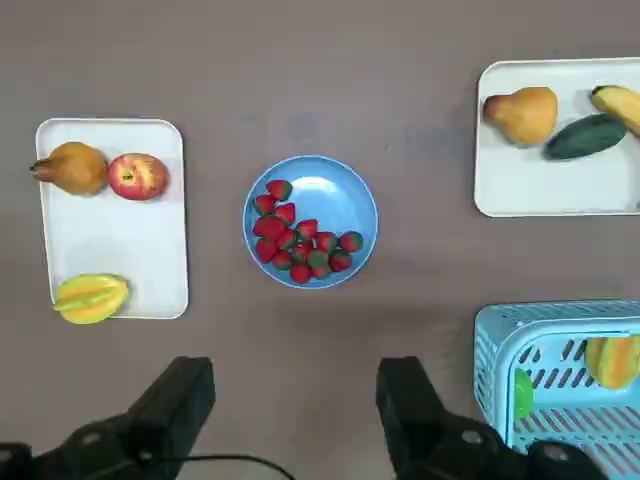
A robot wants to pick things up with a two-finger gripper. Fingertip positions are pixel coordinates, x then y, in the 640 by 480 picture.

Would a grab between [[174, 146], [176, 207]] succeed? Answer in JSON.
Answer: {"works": false, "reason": "misses"}

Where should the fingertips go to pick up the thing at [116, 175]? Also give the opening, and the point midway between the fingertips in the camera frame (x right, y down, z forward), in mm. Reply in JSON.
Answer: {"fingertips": [[139, 146], [142, 207]], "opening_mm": 87, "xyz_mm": [-264, -97, 558]}

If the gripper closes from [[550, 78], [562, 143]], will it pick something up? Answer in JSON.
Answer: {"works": false, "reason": "slips"}

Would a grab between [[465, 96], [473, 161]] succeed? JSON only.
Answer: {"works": false, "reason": "misses"}

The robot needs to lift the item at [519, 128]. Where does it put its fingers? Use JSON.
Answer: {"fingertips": [[508, 88], [524, 152]]}

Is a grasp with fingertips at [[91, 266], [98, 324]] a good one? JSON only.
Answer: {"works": true}

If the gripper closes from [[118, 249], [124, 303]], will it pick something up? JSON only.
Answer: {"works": false, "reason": "finger_hits_object"}

